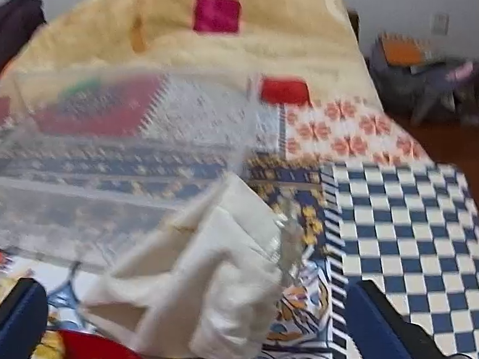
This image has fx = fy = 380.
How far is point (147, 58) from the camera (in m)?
0.61
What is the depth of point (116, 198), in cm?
19.3
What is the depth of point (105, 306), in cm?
18.7
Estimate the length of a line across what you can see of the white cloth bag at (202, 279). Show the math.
Physical size ≈ 7.1 cm
Edge pixels: (147, 236), (267, 330)
Size in the image = √((267 - 147)² + (330 - 236)²) = 152 px
